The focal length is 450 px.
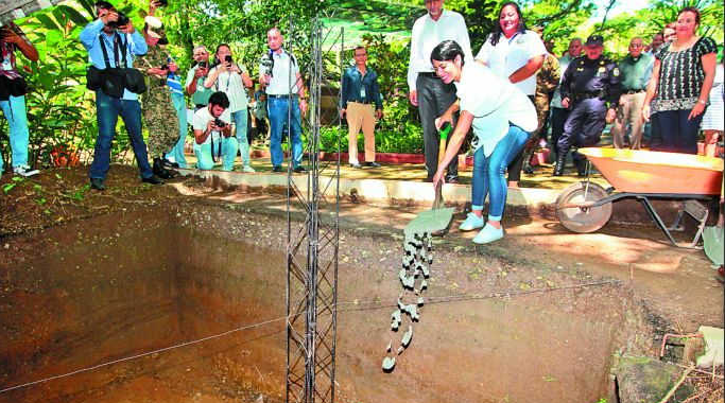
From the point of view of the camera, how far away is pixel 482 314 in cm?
344

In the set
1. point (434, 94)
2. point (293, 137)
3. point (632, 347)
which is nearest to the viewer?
point (632, 347)

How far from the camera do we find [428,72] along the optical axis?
461 cm

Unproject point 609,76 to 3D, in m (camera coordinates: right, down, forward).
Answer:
(2.99, -1.51, 5.50)

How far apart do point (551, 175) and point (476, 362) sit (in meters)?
3.11

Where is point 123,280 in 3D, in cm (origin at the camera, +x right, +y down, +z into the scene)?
(-258, 85, 483)

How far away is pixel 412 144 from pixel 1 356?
6.16 m

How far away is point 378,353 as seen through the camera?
3982 mm

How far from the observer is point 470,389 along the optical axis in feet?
11.4

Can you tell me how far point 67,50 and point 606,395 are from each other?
6904 millimetres

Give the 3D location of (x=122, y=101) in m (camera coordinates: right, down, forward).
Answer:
(-2.61, -1.09, 4.90)

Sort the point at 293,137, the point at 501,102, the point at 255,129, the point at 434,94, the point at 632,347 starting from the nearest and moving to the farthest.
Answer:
the point at 632,347, the point at 501,102, the point at 434,94, the point at 293,137, the point at 255,129

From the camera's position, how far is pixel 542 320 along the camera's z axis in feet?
10.5

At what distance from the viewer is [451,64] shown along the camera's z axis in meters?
3.33

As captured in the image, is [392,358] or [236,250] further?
[236,250]

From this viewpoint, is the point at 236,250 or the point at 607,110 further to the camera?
the point at 607,110

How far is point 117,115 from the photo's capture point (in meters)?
4.89

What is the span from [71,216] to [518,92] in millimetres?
4402

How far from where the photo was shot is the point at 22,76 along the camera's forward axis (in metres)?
4.86

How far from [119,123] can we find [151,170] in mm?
1781

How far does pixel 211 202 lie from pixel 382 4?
5.01 meters

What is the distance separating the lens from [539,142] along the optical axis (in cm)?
740
